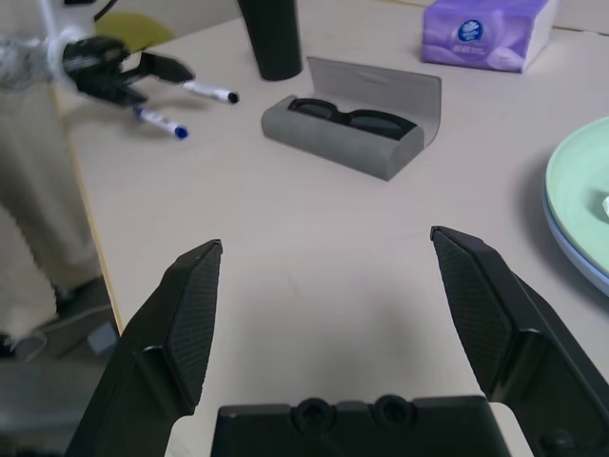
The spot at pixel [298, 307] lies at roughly 23.5 centimeters from the camera.
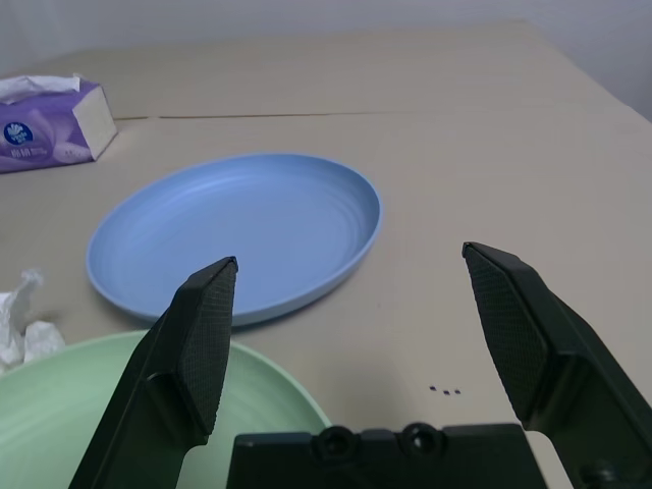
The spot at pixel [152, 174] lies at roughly 40.0 centimeters from the camera.
